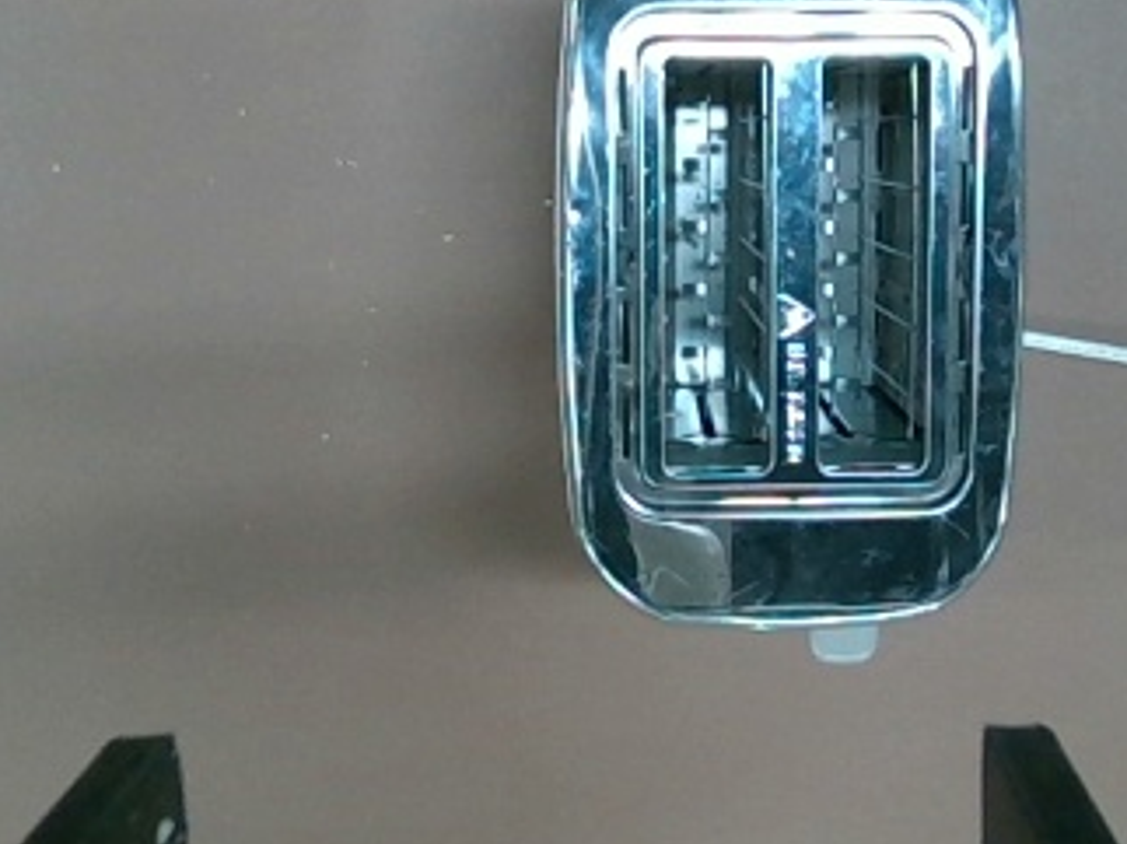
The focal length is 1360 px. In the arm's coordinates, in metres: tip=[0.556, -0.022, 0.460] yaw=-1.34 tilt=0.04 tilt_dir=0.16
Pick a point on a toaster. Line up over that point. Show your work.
Toaster: at (796, 260)
Going straight down, the gripper lands at: (630, 374)
Offset right in the image ~ 0.056 m
Offset up in the image ~ 0.036 m
Image right, in the arm's axes = (cos(yaw), sin(yaw)) = (cos(-1.34), sin(-1.34)) = (0.229, -0.973)
Image up, in the arm's axes = (-sin(yaw), cos(yaw)) = (0.973, 0.229)
Move = offset right * image right + offset up * image up = 0.056 * (0.229, -0.973) + 0.036 * (0.973, 0.229) = (0.048, -0.046) m
Target = tip + move = (0.556, -0.022) + (0.048, -0.046) = (0.604, -0.068) m
Length of the move = sqrt(0.048**2 + (-0.046)**2) = 0.066 m
Lined up to begin with (within 0.02 m)? 0.066 >= 0.02, so no
